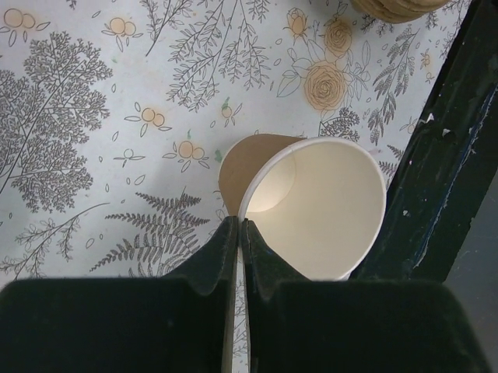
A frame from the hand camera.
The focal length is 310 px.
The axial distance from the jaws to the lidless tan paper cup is 4.9 centimeters.
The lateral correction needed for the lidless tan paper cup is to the right.
